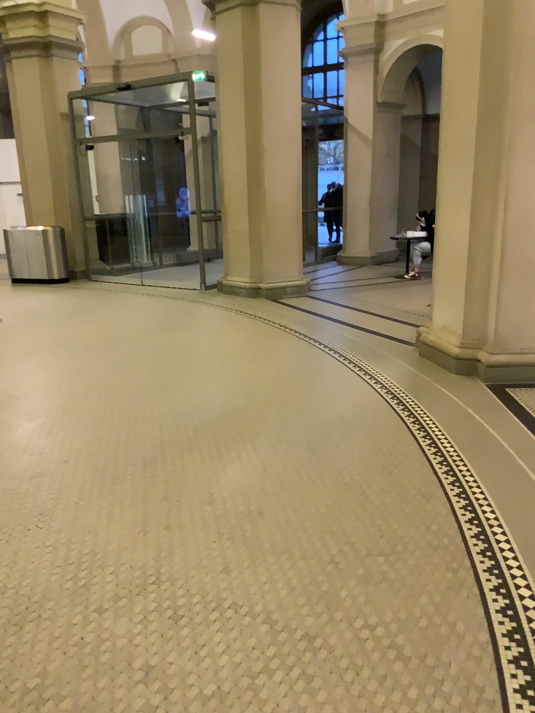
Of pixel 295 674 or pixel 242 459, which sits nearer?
pixel 295 674

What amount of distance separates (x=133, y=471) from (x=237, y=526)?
853 mm

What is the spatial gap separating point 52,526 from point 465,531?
1.91m

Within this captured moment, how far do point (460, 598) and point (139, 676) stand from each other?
1.19m

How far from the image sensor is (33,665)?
6.44 feet

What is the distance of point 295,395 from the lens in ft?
14.8

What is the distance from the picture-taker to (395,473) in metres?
3.23

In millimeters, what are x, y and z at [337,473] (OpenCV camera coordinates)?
(391, 690, 3262)

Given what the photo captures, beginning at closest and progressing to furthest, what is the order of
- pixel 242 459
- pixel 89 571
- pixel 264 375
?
pixel 89 571
pixel 242 459
pixel 264 375

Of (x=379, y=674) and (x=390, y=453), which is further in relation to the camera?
(x=390, y=453)

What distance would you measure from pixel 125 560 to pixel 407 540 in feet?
4.03

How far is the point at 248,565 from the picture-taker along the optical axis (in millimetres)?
2480

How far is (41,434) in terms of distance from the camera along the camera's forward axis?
153 inches

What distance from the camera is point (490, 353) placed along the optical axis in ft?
15.7

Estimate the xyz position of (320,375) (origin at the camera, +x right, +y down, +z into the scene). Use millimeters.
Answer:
(449, 227, 4906)

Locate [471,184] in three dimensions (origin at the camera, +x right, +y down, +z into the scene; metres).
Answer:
(1.61, -1.30, 4.64)

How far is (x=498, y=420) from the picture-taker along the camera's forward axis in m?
3.91

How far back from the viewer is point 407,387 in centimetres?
461

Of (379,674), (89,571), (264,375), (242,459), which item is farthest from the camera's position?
(264,375)

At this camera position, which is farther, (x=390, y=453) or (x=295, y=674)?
(x=390, y=453)

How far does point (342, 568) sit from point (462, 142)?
3.60 metres

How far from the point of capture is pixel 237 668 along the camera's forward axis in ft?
6.39

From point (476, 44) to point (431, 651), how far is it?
4207mm
